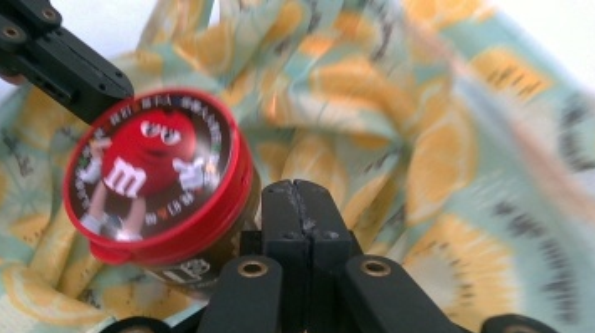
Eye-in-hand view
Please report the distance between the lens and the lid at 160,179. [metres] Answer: Depth: 0.112 metres.
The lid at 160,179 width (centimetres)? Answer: Maybe 5.9 centimetres.
